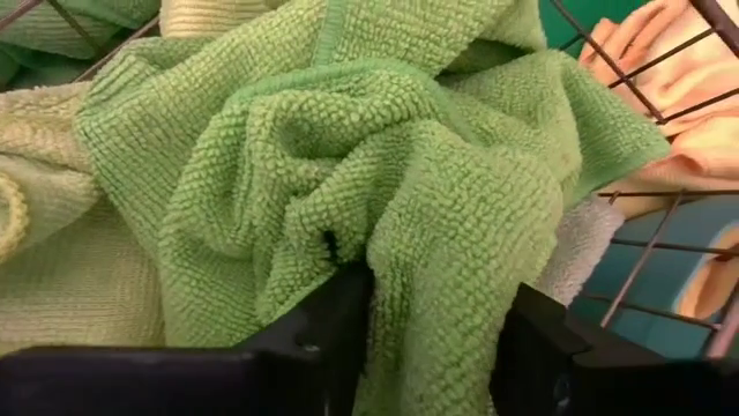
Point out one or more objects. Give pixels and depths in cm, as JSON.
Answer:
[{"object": "green towel", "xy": [381, 173], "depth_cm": 9.1}]

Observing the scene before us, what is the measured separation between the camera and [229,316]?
110 mm

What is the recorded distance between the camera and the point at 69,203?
0.104 m

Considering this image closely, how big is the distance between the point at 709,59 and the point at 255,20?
0.272m

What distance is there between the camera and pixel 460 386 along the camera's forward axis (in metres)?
0.076

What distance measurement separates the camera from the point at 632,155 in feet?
0.434

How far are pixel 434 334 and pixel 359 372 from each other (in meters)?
0.024

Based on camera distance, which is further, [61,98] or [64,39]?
[64,39]

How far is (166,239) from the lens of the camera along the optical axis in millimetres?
104

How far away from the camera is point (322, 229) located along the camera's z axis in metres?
0.092

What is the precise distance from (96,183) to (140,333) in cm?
4.9

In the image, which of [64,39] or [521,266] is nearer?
[521,266]

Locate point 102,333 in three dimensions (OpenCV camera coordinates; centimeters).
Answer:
(-8.4, 3.8, 11.5)

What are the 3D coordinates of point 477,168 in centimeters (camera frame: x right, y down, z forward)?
(2.2, -0.9, 7.9)

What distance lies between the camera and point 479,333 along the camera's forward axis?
76 mm

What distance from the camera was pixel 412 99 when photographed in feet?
0.293

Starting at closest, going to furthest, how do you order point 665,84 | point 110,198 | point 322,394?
point 322,394, point 110,198, point 665,84

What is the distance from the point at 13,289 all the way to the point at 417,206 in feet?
0.399
